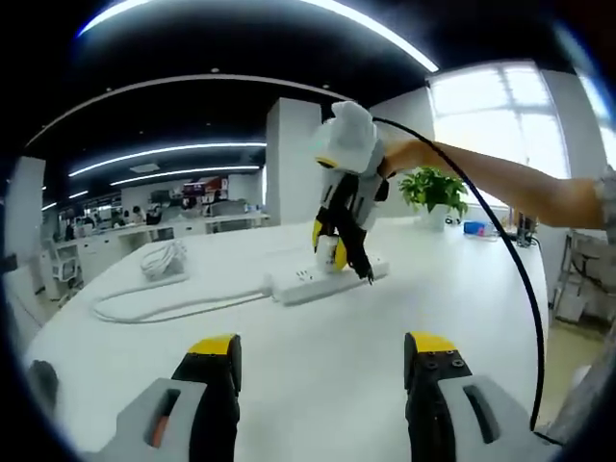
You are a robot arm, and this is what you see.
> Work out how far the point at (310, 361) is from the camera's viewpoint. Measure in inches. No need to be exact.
around 6 inches
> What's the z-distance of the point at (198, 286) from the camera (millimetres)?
around 304 millimetres
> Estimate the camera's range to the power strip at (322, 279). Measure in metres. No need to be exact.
around 0.28 metres
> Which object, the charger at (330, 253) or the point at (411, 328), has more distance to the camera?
the charger at (330, 253)
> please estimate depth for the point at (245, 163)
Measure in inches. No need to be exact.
around 198 inches
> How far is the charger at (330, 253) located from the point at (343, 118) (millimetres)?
around 173 millimetres
